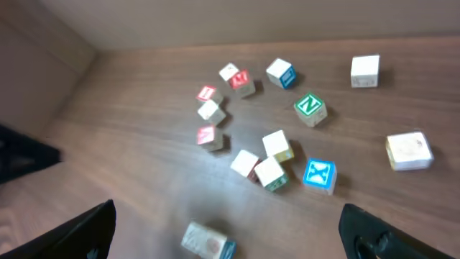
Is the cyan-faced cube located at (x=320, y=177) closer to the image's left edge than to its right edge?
no
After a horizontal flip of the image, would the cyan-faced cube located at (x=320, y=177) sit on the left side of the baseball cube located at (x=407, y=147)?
no
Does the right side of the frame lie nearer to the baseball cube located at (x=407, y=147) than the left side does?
yes
